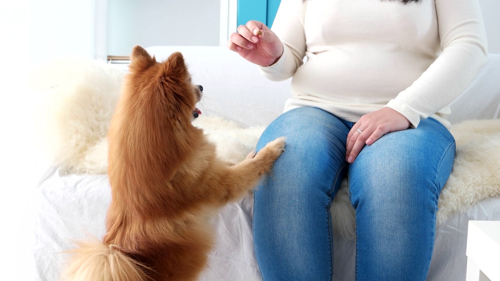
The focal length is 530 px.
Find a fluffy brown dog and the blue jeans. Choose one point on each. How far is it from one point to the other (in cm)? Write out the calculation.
Fluffy brown dog: at (162, 182), depth ≈ 108.6 cm
Blue jeans: at (373, 193), depth ≈ 107.3 cm
Gap across the image ≈ 43.2 cm
Depth gap = 108.6 - 107.3 = 1.3 cm
Distance = sqrt(gap across the image^2 + depth gap^2) = sqrt(43.2^2 + 1.3^2) = 43.2 cm
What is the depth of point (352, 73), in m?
1.30
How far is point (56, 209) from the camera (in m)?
1.32
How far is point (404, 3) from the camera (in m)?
1.27
